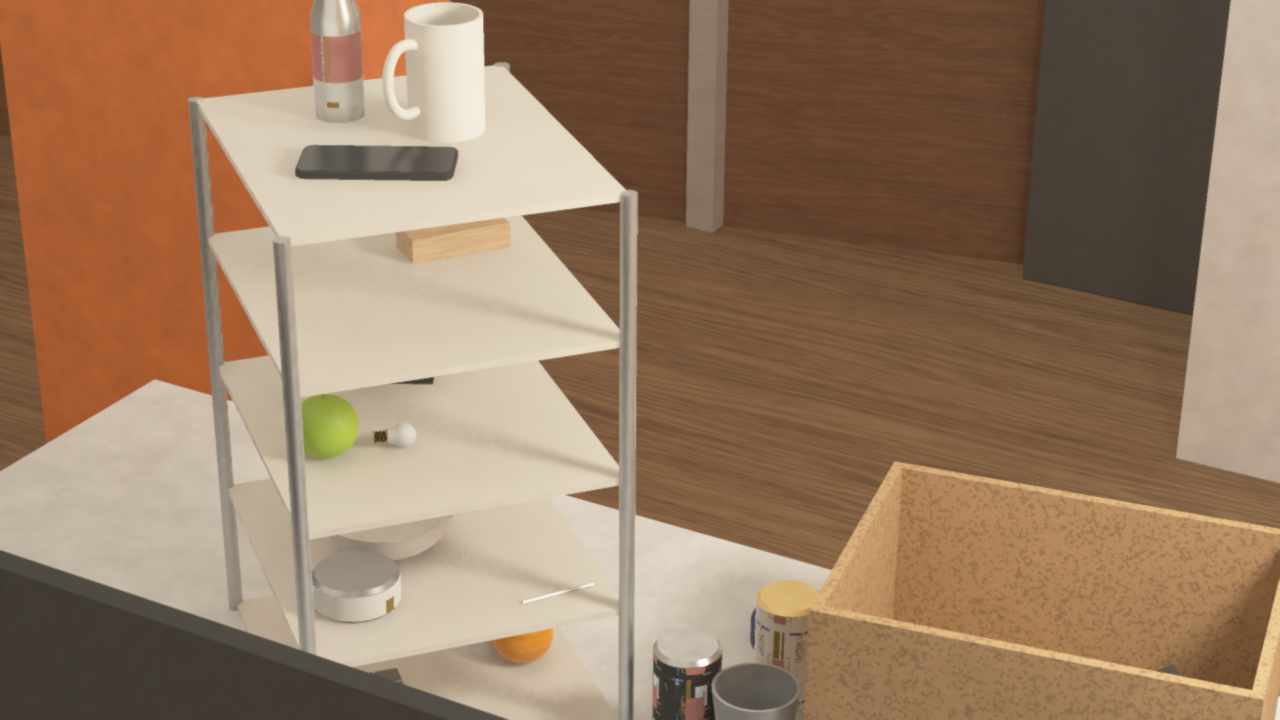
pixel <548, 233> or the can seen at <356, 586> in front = can seen at <356, 586>
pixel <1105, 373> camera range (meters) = 4.84
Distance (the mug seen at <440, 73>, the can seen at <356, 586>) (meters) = 0.49
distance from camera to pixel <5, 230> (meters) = 5.47
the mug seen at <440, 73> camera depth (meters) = 2.16
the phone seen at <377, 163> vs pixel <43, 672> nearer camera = pixel <43, 672>
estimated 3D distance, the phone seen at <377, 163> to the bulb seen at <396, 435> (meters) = 0.28
